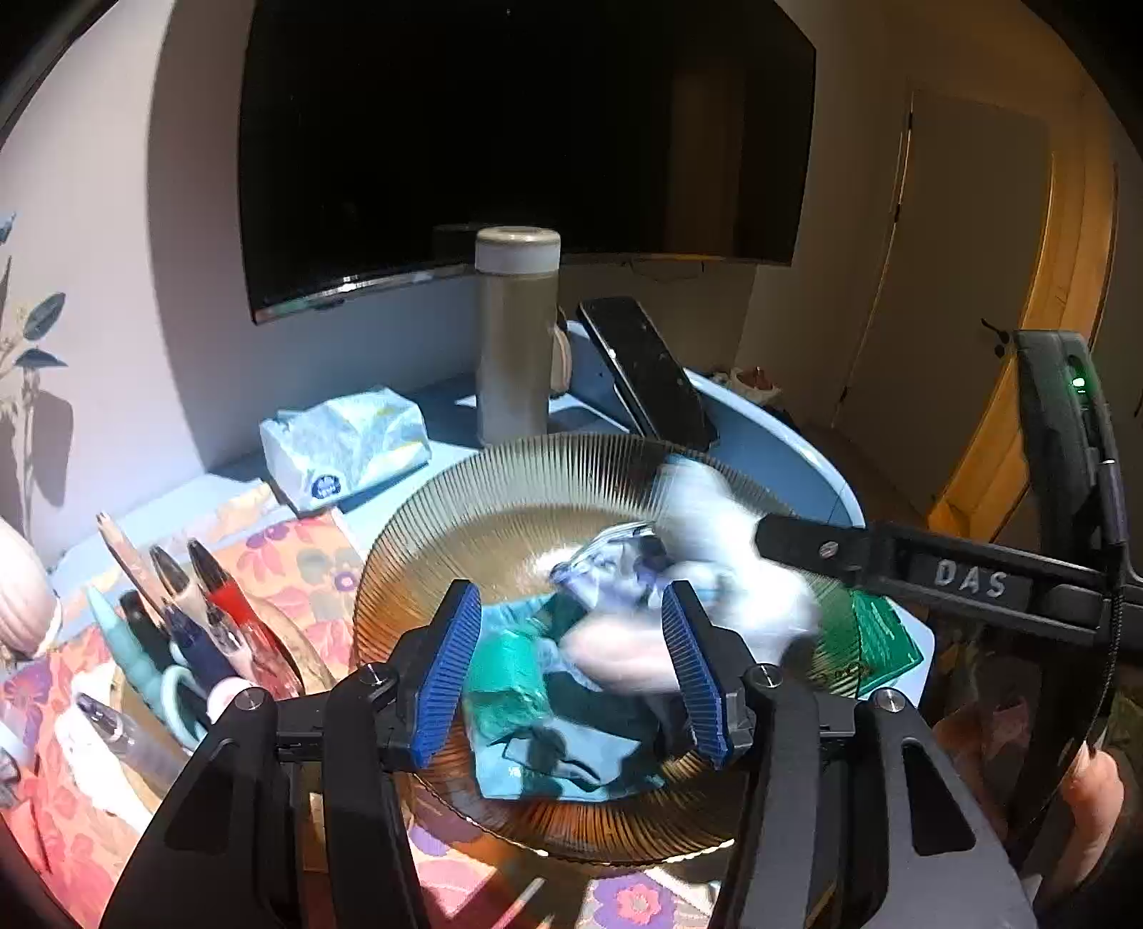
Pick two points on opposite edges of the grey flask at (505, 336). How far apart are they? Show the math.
Actual span ≈ 6.4 cm
Endpoints: (478, 336), (553, 336)
Apparent span = 553 - 478 = 75 px
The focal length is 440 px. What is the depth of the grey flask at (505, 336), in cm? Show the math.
Distance from the camera = focal length * actual span / apparent span = 440 * 6.4 / 75 = 37.5 cm
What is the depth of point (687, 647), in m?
0.092
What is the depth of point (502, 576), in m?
0.300
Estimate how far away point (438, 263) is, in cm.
32.8
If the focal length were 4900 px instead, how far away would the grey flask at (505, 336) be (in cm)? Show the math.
Distance from the camera = focal length * actual span / apparent span = 4900 * 6.4 / 75 = 418.1 cm
